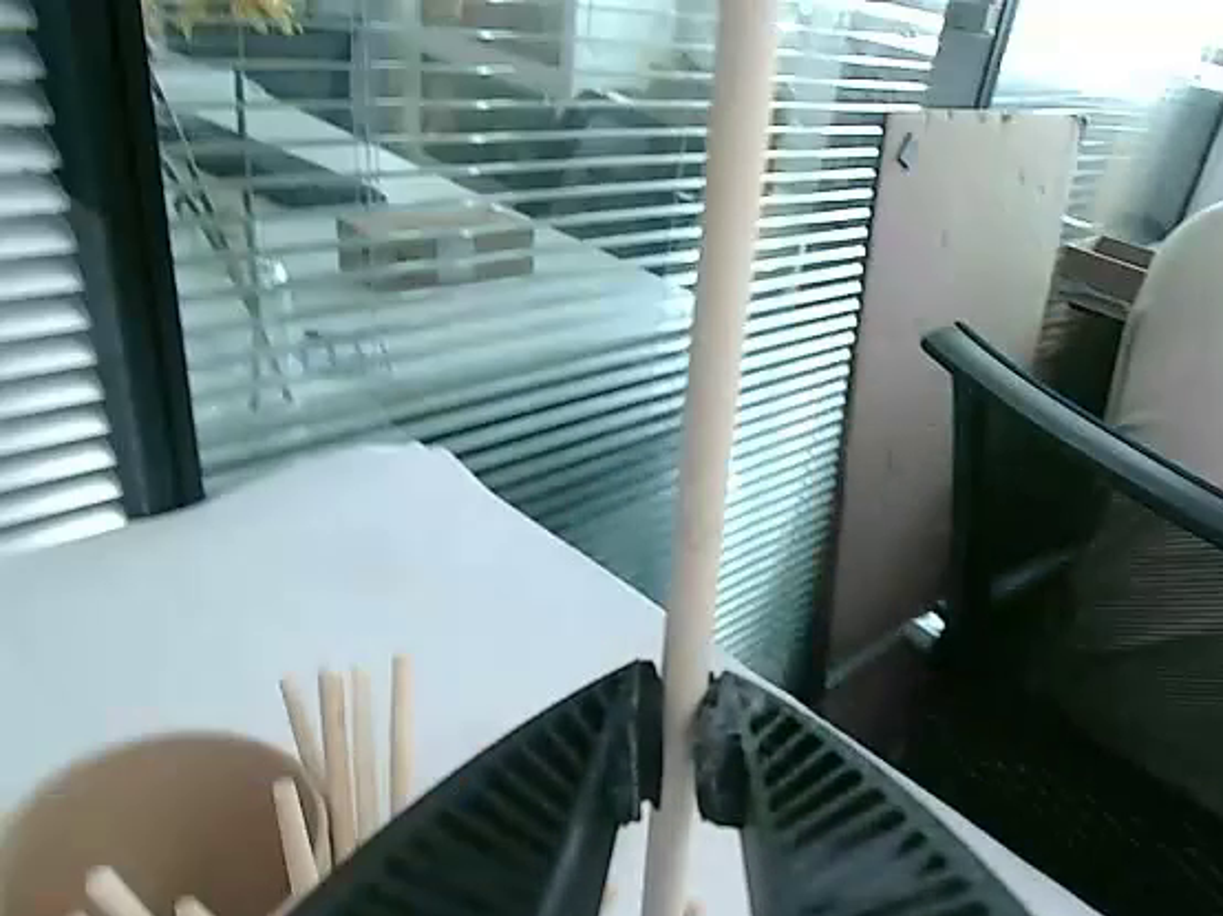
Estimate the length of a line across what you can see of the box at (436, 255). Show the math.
Actual size ≈ 5.5 cm
Endpoints: (435, 211), (437, 286)
Apparent size = √((437 − 435)² + (286 − 211)²) = 75 px
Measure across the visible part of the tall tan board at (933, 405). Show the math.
Actual size ≈ 67.5 cm
Endpoints: (893, 627), (986, 114)
Apparent size = √((986 − 893)² + (627 − 114)²) = 521 px
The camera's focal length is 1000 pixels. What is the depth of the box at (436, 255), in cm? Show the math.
Distance from the camera = focal length × actual size ÷ apparent size = 1000 × 5.5 ÷ 75 = 73.3 cm
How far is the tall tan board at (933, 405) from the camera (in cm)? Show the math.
Distance from the camera = focal length × actual size ÷ apparent size = 1000 × 67.5 ÷ 521 = 129.6 cm
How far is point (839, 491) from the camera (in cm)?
124.8
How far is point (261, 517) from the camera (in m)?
0.648
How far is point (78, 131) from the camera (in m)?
0.538
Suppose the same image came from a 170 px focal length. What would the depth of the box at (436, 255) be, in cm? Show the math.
Distance from the camera = focal length × actual size ÷ apparent size = 170 × 5.5 ÷ 75 = 12.5 cm
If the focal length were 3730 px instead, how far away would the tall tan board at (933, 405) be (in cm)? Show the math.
Distance from the camera = focal length × actual size ÷ apparent size = 3730 × 67.5 ÷ 521 = 483.3 cm
